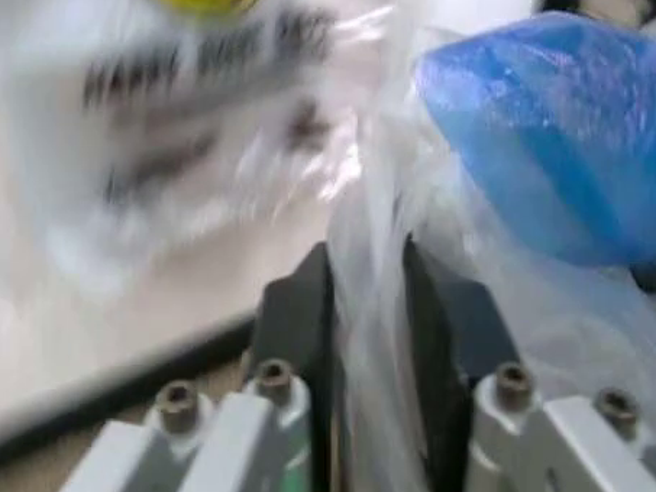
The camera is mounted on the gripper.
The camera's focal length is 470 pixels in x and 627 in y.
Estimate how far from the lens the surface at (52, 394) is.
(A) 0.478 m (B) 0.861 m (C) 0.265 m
(A)

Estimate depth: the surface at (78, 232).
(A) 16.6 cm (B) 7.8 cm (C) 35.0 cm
(C)

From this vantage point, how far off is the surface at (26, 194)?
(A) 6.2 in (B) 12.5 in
(B)

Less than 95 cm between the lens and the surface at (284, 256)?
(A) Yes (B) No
(A)

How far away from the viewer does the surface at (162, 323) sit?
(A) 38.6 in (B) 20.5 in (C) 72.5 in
(B)

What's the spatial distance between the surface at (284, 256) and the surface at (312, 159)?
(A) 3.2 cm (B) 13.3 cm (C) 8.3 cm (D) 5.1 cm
(B)

